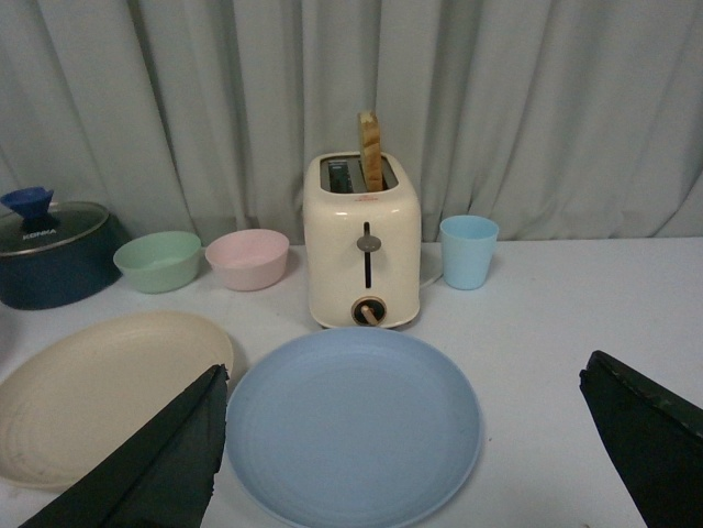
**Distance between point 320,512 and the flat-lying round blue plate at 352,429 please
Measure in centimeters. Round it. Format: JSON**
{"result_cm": 8}

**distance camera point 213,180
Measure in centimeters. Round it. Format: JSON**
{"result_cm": 66}

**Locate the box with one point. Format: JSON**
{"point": null}

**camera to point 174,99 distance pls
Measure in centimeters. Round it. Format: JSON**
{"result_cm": 59}

